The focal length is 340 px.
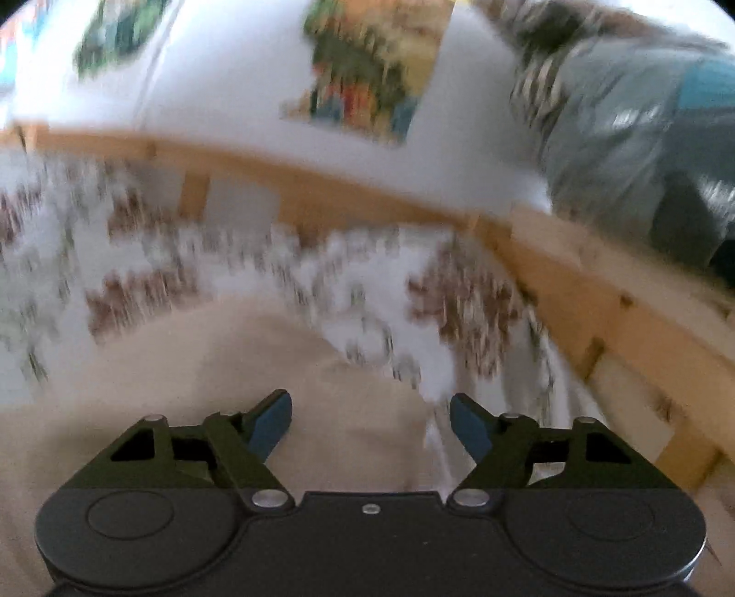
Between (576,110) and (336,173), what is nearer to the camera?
(576,110)

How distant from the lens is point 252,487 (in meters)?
0.061

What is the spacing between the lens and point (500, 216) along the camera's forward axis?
608mm

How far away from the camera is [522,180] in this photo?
586mm

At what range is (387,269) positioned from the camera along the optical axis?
398 mm

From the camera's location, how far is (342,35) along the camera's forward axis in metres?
0.467

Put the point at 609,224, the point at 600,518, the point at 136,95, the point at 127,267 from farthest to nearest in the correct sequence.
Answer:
the point at 136,95, the point at 127,267, the point at 609,224, the point at 600,518

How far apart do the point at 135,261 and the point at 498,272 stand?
478 millimetres

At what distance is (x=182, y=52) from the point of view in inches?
17.37

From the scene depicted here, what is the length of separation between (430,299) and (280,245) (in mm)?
245

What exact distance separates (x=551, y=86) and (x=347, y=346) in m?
0.383

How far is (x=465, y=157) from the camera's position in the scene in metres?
0.569

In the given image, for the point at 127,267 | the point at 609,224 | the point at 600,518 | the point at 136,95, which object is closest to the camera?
the point at 600,518

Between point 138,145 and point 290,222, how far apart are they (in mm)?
333

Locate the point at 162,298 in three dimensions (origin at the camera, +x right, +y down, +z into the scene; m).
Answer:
(-0.226, -0.021, 0.325)

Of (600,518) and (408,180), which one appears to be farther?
(408,180)

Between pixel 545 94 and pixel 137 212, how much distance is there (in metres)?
0.635

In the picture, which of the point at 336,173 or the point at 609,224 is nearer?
the point at 609,224

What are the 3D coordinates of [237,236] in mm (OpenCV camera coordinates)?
(-215, -129, 514)

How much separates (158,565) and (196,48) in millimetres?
750

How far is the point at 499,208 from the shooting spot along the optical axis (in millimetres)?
604

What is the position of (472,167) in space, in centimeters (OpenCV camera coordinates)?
(18.6, -27.7, 57.6)

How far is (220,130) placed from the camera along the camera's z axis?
1.700 ft
